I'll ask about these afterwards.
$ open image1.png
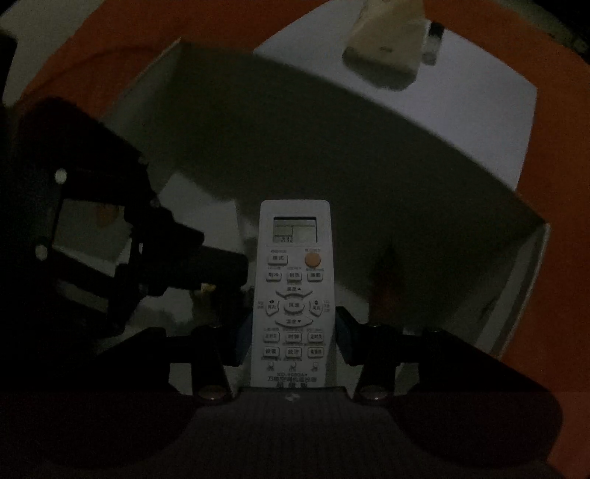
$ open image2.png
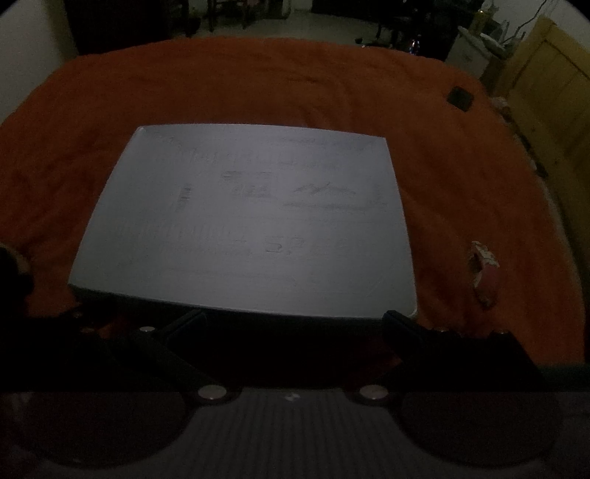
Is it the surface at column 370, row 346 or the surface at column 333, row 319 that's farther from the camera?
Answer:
The surface at column 370, row 346.
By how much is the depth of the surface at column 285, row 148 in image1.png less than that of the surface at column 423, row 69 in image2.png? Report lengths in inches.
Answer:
6.9 in.
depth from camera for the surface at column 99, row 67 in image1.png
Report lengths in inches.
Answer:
Around 15.3 in.
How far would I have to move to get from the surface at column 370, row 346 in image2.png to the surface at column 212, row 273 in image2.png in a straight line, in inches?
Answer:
Around 5.0 in.
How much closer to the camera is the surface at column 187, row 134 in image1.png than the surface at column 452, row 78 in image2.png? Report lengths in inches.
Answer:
6.7 in.
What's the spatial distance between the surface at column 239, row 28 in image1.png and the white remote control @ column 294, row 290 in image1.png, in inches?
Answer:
Around 18.8 in.
